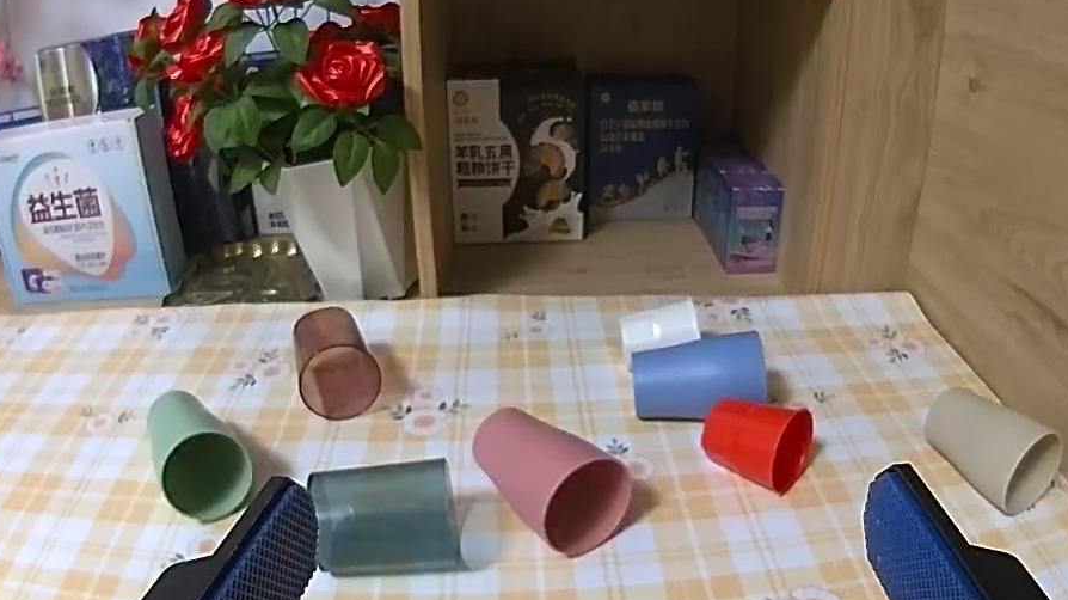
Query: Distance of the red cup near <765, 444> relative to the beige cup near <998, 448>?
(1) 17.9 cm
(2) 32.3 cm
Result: (1)
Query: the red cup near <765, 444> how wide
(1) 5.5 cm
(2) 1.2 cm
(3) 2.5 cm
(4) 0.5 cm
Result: (1)
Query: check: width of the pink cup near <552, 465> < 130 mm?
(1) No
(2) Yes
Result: (2)
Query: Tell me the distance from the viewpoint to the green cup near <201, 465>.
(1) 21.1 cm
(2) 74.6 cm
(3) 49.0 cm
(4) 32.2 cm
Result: (3)
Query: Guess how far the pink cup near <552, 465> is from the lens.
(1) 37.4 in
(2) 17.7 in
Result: (2)
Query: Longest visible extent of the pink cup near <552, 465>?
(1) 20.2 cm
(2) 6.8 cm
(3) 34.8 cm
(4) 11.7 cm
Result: (4)
